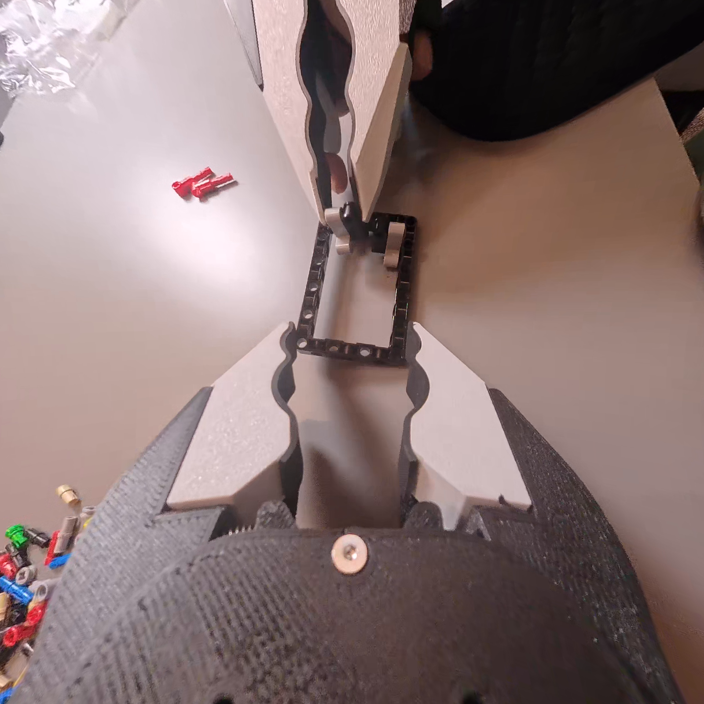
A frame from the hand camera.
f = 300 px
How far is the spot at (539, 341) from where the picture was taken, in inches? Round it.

6 in

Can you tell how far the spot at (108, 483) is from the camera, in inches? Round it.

6 in

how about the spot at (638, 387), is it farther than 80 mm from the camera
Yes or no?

Yes

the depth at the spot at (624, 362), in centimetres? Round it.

13 cm

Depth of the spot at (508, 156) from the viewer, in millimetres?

181 mm

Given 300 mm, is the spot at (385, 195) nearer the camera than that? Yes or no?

Yes

